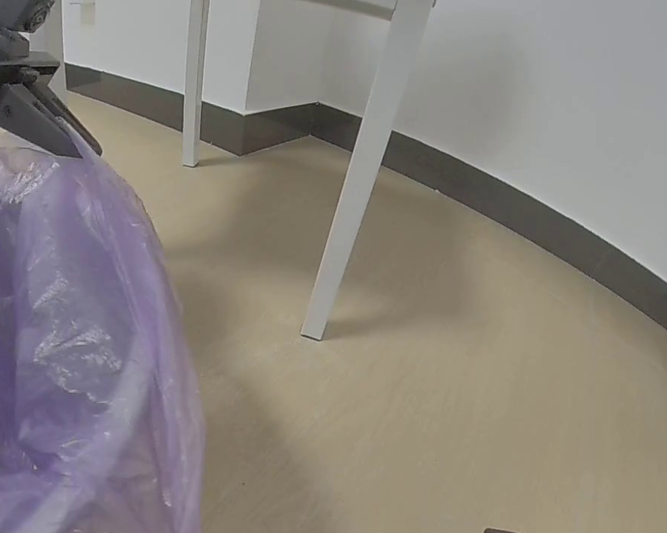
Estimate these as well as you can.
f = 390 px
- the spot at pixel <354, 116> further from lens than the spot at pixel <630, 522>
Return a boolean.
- True
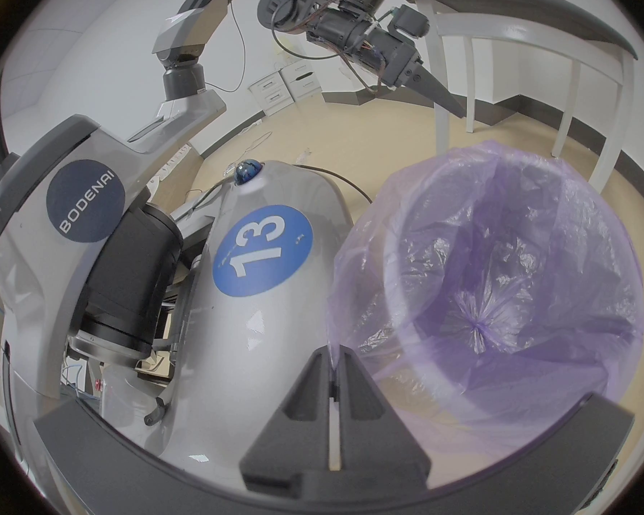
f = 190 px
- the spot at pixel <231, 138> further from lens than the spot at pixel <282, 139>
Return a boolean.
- True
